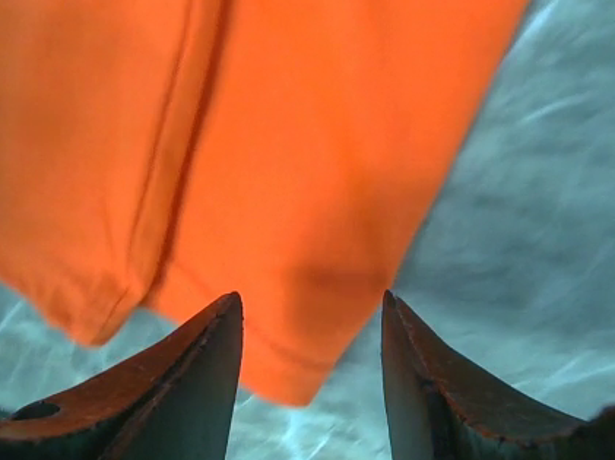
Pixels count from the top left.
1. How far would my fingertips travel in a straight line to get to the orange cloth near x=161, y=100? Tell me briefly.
About 0.071 m straight-line.
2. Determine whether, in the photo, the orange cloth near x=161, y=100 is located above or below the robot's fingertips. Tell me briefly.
In the photo, the orange cloth near x=161, y=100 is above the robot's fingertips.
